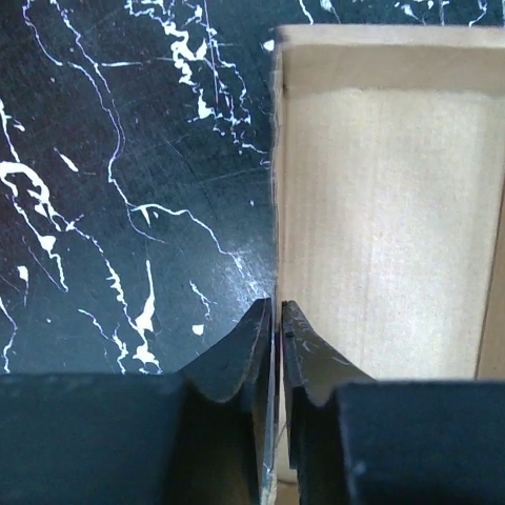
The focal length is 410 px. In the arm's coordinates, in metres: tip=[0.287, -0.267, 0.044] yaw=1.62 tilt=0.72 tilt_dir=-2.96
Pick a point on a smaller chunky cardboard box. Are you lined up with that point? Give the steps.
Smaller chunky cardboard box: pixel (445, 155)
Spot straight below the gripper: (282, 292)
Offset right in the image ≈ 0.063 m
Offset up in the image ≈ 0.058 m
Image right, in the arm's axes = (cos(yaw), sin(yaw)) = (cos(1.62), sin(1.62)) = (-0.049, 0.999)
Image up, in the arm's axes = (-sin(yaw), cos(yaw)) = (-0.999, -0.049)
Move = offset right × image right + offset up × image up = 0.063 × (-0.049, 0.999) + 0.058 × (-0.999, -0.049) = (-0.061, 0.060) m
New position = tip + move = (0.287, -0.267) + (-0.061, 0.060) = (0.226, -0.207) m
Length of the move = √((-0.061)² + 0.060²) = 0.086 m
Lined up (within 0.02 m)? 0.086 ≥ 0.02, so no
